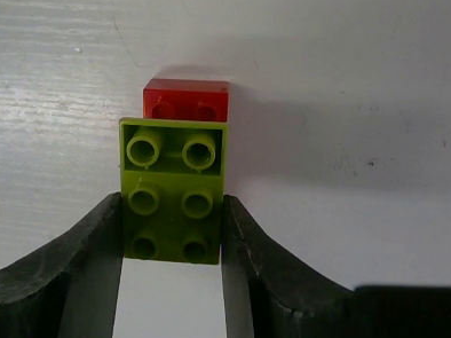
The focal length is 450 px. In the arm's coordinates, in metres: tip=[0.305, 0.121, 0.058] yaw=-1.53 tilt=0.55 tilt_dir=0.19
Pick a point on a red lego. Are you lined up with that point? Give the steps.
Red lego: pixel (171, 100)
Spot straight below the gripper: (172, 206)
Gap right in the image ≈ -0.004 m
Gap up in the image ≈ 0.031 m
Image right, in the arm's axes = (cos(yaw), sin(yaw)) = (cos(-1.53), sin(-1.53)) = (0.041, -0.999)
Image up, in the arm's axes = (-sin(yaw), cos(yaw)) = (0.999, 0.041)
Move = gap right × image right + gap up × image up = -0.004 × (0.041, -0.999) + 0.031 × (0.999, 0.041) = (0.031, 0.005) m
New position = tip + move = (0.305, 0.121) + (0.031, 0.005) = (0.336, 0.126) m
Distance to move = √(0.031² + 0.005²) = 0.031 m
Lined up (within 0.02 m)? 0.031 ≥ 0.02, so no
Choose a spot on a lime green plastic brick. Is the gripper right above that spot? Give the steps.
Lime green plastic brick: pixel (173, 158)
Spot straight below the gripper: (172, 206)
Gap right in the image ≈ 0.000 m
Gap up in the image ≈ 0.016 m
Image right, in the arm's axes = (cos(yaw), sin(yaw)) = (cos(-1.53), sin(-1.53)) = (0.041, -0.999)
Image up, in the arm's axes = (-sin(yaw), cos(yaw)) = (0.999, 0.041)
Move = gap right × image right + gap up × image up = 0.000 × (0.041, -0.999) + 0.016 × (0.999, 0.041) = (0.016, 0.001) m
New position = tip + move = (0.305, 0.121) + (0.016, 0.001) = (0.321, 0.122) m
Distance to move = √(0.016² + 0.001²) = 0.016 m
Lined up (within 0.02 m)? 0.016 < 0.02, so yes
